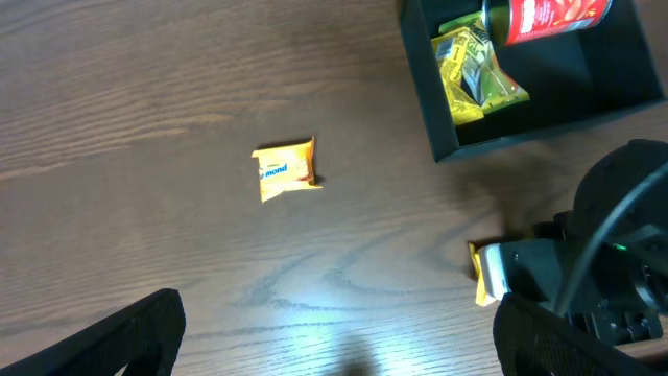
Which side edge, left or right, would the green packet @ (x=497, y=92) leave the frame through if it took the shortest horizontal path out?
right

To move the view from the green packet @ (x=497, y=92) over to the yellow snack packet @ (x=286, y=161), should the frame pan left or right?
left

